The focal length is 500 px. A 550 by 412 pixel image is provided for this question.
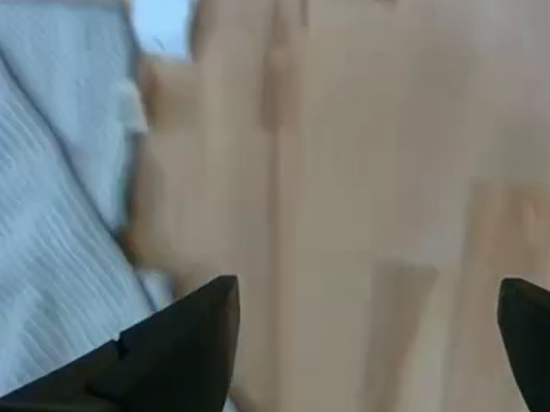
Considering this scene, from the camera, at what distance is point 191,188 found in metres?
0.339

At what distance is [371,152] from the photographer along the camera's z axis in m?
0.305

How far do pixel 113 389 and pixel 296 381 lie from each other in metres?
0.301

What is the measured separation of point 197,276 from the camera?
13.76 inches

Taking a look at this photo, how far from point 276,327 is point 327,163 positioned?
4.61 inches

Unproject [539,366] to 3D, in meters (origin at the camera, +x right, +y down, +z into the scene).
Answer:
(0.047, 0.029, 0.085)

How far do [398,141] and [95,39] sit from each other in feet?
0.683

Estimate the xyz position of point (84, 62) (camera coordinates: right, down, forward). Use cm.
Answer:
(-12.5, -9.5, 34.5)

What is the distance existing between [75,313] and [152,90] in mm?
165

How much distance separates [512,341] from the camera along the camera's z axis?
9.4 centimetres

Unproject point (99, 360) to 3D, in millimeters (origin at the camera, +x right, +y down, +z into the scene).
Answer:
(-24, 21, 71)

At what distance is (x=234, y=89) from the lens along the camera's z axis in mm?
321

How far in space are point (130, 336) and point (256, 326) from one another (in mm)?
274

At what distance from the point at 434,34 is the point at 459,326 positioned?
7.06 inches

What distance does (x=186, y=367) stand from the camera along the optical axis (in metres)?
0.078

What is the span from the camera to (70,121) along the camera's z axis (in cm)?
35.3

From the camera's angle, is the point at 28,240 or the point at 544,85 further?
the point at 28,240

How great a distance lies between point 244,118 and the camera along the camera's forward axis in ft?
1.060

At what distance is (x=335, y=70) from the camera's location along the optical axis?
30.3 cm

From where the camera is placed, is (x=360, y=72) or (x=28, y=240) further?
(x=28, y=240)

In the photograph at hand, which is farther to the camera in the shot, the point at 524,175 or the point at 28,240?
the point at 28,240
